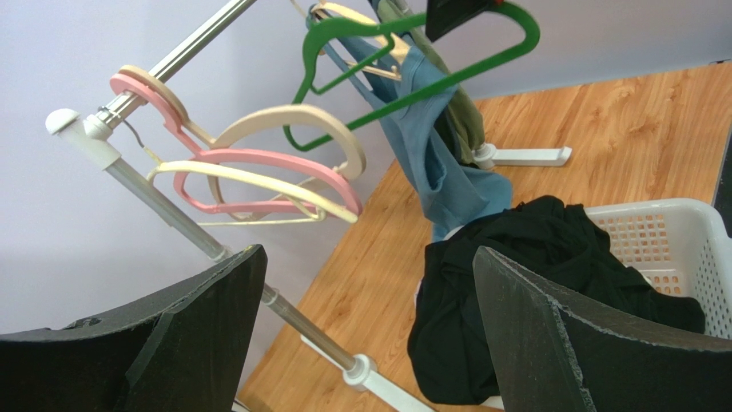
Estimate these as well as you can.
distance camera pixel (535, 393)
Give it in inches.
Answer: It's 3.7 in away.
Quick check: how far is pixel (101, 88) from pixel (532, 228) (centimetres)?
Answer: Just about 72.8 cm.
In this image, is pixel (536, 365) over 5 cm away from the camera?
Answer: Yes.
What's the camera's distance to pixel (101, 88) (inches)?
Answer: That's 24.8 in.
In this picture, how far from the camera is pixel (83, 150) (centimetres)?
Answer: 37.0 cm or so.
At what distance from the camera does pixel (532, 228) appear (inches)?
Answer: The camera is 19.0 in from pixel (532, 228).
